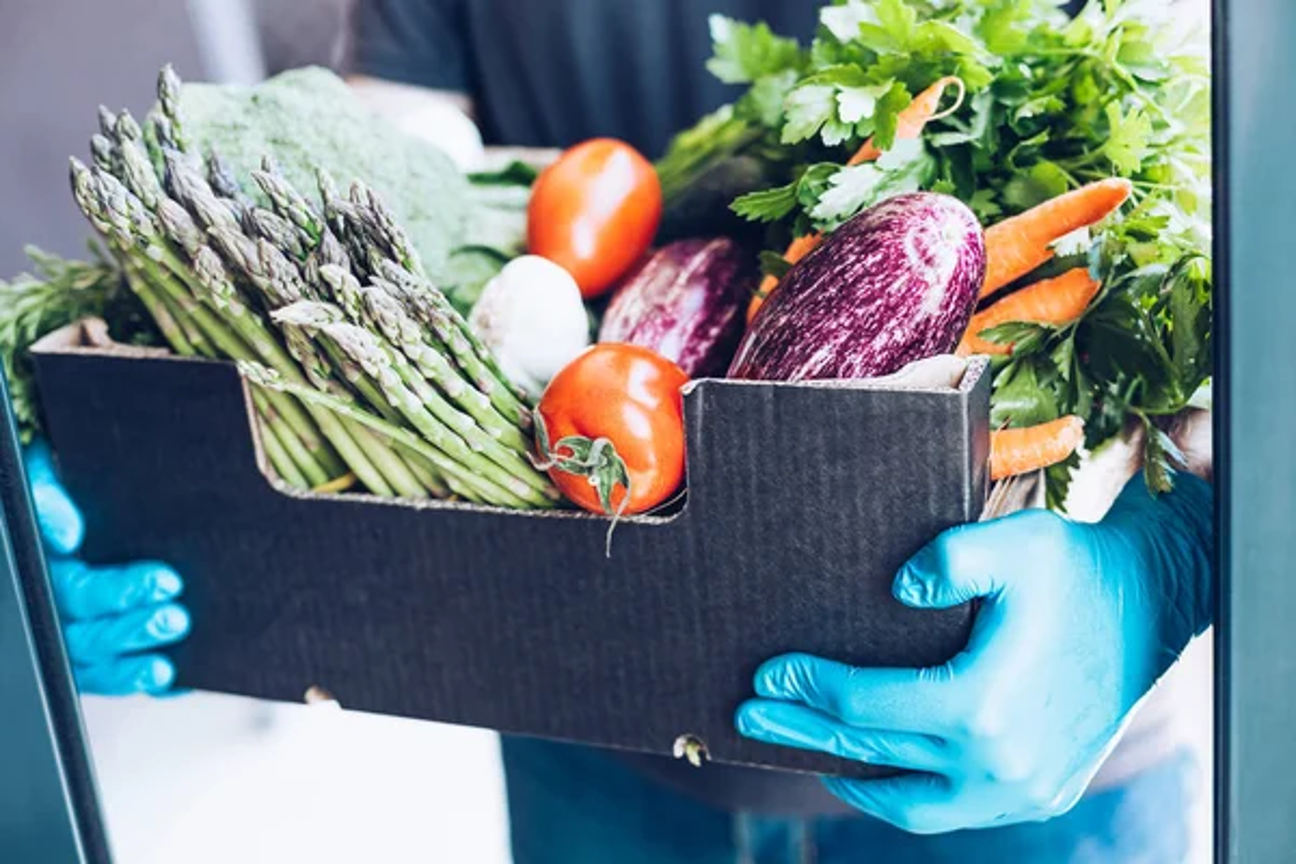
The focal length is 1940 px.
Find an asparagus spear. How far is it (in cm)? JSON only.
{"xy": [398, 437], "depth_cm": 79.5}
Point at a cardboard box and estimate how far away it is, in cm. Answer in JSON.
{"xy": [534, 577], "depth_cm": 80.3}
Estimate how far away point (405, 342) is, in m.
0.77
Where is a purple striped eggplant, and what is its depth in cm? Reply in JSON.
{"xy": [871, 294], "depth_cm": 78.3}
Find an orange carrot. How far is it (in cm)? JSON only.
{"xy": [869, 154], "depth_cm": 87.2}
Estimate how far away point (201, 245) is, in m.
0.80
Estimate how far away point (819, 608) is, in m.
0.76
